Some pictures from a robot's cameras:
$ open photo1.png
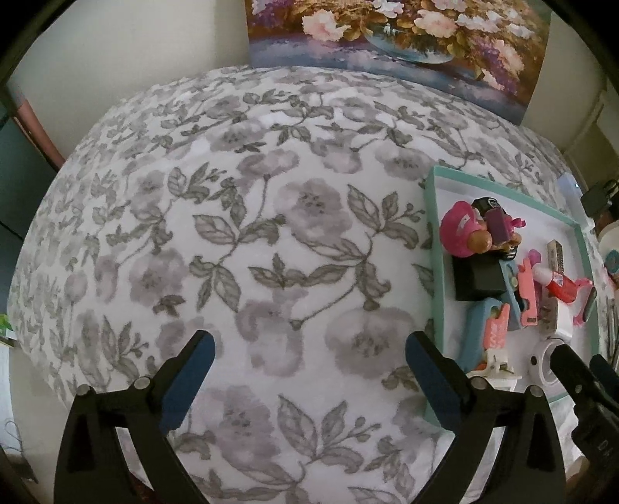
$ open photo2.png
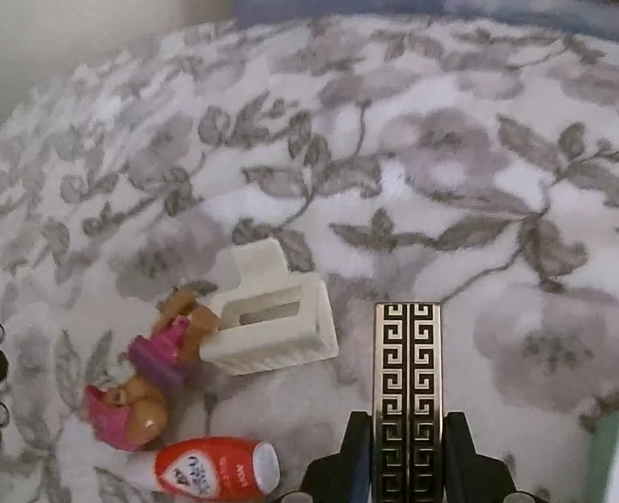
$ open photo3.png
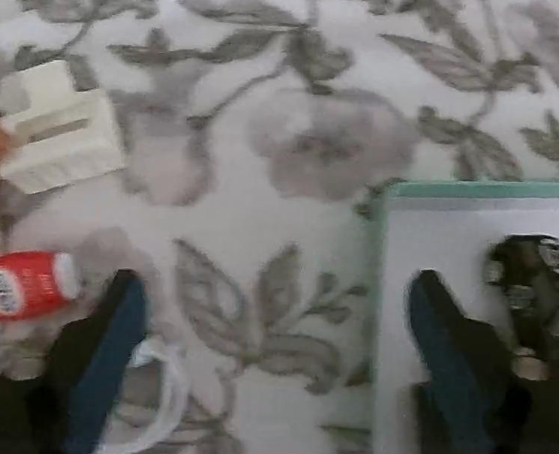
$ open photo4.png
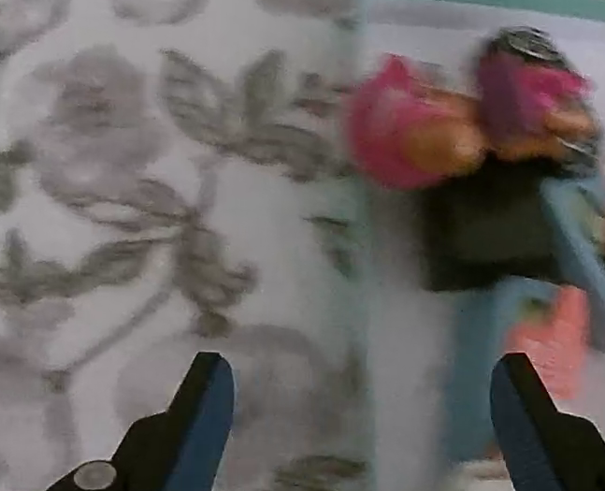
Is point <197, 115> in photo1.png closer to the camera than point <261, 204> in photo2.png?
no
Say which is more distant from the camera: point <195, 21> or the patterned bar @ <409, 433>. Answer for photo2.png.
point <195, 21>
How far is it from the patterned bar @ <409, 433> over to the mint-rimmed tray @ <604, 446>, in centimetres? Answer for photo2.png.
7.5 cm
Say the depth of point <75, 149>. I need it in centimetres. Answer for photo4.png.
21.8 cm
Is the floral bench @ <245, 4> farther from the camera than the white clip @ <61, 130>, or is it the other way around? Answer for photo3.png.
the floral bench
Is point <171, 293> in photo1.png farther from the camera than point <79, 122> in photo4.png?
no
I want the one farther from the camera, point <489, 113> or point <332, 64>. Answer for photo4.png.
point <332, 64>
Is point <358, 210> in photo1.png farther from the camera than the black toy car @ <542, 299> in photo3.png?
yes
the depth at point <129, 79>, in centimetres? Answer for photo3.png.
20.7 cm
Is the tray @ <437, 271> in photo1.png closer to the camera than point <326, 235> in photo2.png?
yes
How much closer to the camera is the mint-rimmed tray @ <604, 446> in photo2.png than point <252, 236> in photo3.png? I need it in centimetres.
9.3 cm
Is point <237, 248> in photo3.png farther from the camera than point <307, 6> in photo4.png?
no
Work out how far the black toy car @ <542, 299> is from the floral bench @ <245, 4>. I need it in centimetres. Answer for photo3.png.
20.0 cm
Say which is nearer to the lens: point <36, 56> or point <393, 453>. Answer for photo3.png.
point <393, 453>
